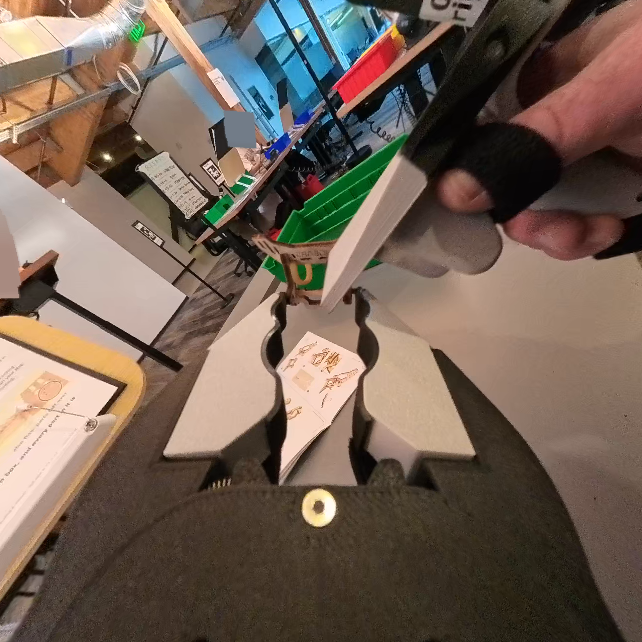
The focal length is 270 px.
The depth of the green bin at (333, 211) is 602mm.
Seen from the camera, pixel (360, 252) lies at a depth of 105mm.
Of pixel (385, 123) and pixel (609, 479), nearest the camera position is pixel (609, 479).
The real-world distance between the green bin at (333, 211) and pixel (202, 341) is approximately 2757mm.
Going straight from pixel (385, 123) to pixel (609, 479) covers 4770mm.
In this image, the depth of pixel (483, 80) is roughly 83mm.
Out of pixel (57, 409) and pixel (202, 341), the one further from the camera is pixel (202, 341).
